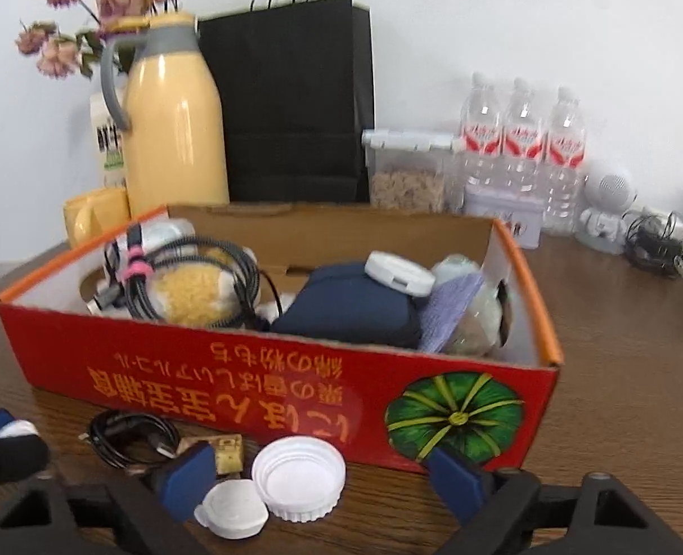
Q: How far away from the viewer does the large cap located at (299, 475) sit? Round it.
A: 17 cm.
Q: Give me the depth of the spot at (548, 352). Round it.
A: 16 cm.
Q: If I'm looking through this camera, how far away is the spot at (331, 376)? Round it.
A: 17 cm.
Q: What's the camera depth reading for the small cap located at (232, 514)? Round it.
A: 15 cm.
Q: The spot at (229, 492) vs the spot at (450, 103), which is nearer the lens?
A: The spot at (229, 492).
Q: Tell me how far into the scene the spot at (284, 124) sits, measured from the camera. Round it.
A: 57 cm.
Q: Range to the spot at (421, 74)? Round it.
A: 59 cm.
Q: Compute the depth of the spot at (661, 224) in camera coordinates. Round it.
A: 49 cm.
